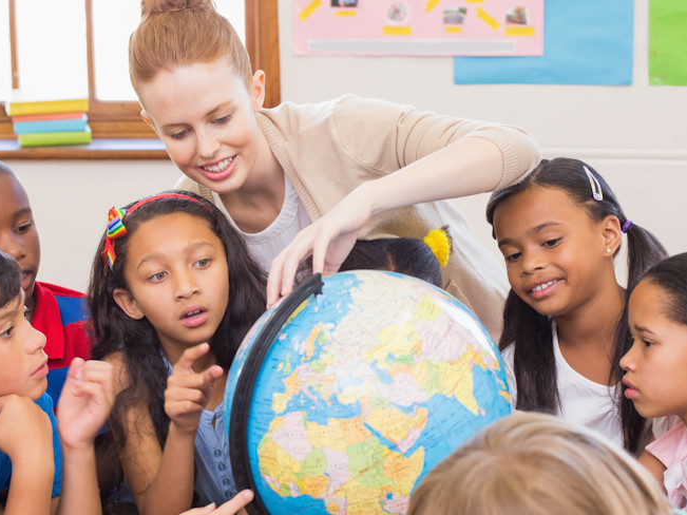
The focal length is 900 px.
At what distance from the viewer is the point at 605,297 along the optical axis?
2.12 m

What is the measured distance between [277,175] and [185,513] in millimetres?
872

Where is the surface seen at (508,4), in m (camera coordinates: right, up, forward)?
(0.64, 0.99, 3.59)

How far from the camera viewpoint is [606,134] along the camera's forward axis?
367cm

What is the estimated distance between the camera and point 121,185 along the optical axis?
368 centimetres

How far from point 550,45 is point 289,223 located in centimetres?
188

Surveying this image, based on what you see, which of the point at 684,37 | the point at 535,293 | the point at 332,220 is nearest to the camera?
the point at 332,220

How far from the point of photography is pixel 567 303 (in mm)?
2060

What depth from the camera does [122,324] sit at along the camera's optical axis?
203 cm

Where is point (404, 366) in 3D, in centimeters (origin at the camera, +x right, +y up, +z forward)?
(9, -16, 132)

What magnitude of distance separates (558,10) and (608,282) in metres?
1.79

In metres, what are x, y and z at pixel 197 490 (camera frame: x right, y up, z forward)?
(-0.32, -0.51, 1.95)

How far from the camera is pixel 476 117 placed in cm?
365

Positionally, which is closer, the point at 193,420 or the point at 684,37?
the point at 193,420

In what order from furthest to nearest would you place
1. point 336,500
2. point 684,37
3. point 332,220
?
1. point 684,37
2. point 332,220
3. point 336,500

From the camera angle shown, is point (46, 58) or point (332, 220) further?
point (46, 58)

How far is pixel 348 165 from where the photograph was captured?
2.03 metres

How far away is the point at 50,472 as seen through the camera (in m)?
1.71

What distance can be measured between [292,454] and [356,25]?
2.58 m

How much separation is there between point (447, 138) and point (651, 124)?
2.06 m

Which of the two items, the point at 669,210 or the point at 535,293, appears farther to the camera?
the point at 669,210

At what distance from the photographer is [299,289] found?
1408 millimetres

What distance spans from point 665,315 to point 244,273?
897 mm
